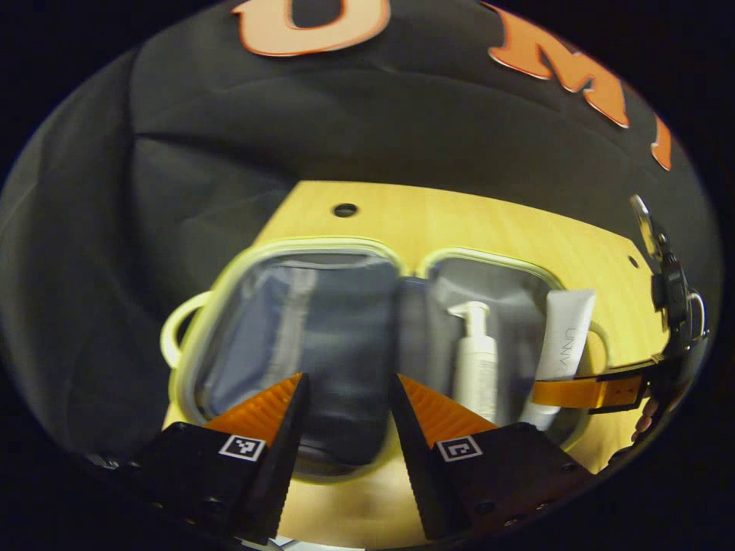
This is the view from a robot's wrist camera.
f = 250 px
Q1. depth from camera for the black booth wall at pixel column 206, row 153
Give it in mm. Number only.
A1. 432

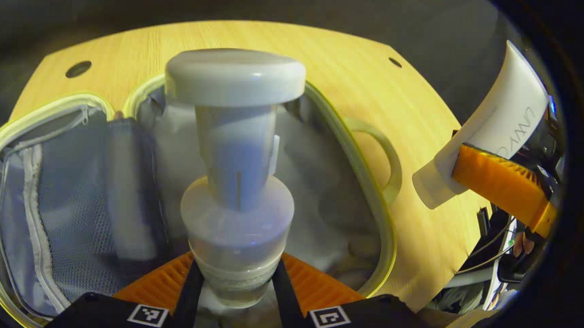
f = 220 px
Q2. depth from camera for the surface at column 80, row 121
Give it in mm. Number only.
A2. 141

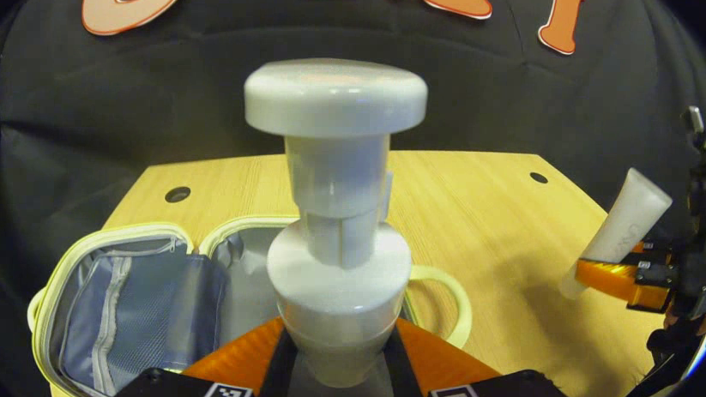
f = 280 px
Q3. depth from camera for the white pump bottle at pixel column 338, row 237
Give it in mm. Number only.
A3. 75

